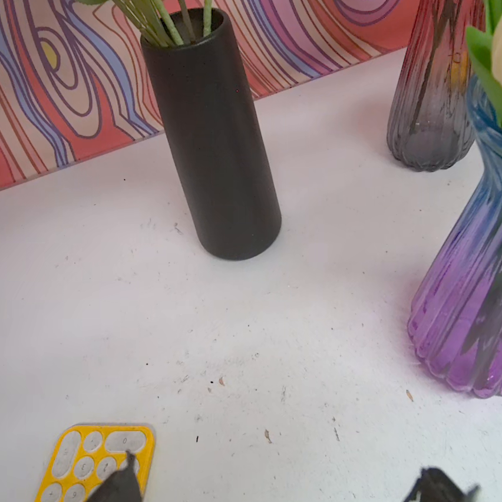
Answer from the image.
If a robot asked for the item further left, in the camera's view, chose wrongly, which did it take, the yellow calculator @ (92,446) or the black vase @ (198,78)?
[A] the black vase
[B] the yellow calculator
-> [A]
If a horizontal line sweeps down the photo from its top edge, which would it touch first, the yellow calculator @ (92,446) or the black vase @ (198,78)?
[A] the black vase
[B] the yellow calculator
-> [A]
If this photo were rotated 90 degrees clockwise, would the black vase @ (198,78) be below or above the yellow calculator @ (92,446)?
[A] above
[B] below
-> [B]
